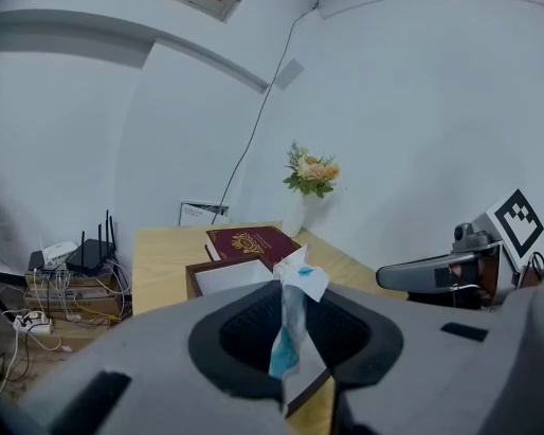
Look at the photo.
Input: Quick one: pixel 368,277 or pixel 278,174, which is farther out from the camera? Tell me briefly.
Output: I think pixel 278,174.
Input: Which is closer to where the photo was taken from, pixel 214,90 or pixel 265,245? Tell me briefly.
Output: Pixel 265,245 is the nearer one.
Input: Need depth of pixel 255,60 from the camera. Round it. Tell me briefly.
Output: Roughly 26 in.
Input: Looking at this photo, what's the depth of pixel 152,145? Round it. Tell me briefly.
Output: Estimated at 25 in.
